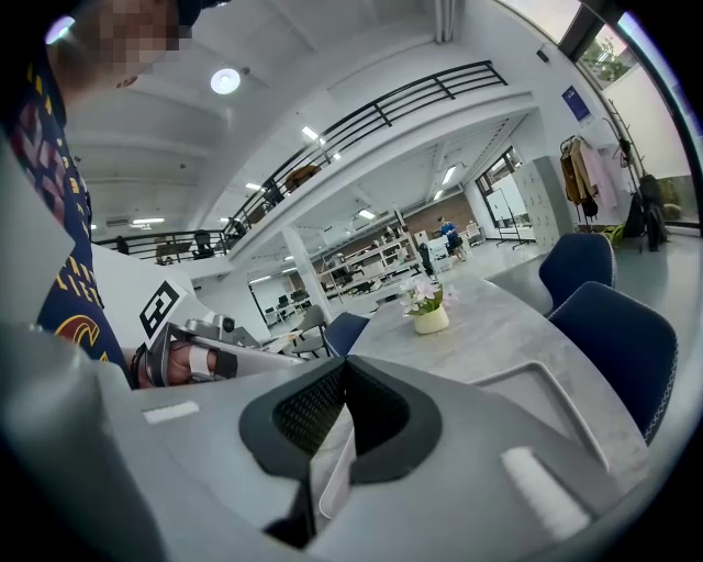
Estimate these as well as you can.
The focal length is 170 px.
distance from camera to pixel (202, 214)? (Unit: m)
About 3.809m
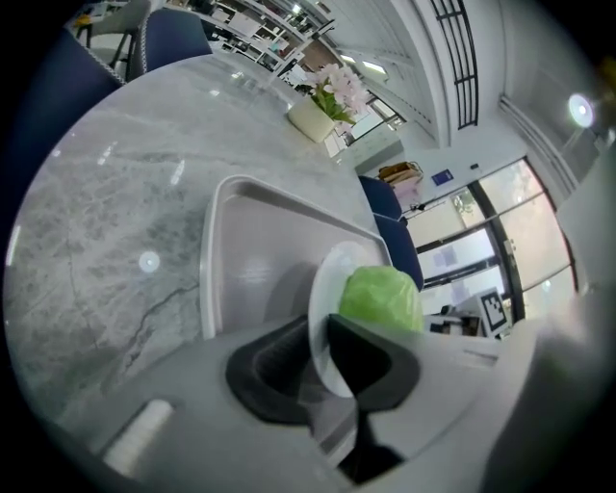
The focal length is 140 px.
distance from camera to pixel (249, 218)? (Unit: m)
About 0.122m
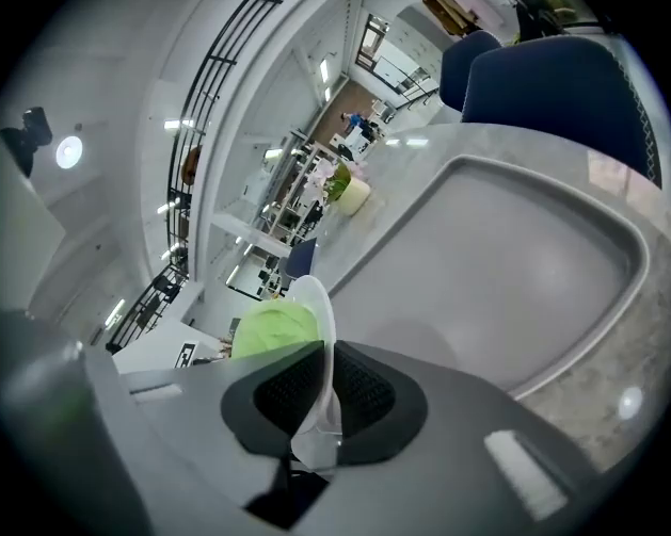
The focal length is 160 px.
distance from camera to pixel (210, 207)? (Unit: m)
About 2.602m
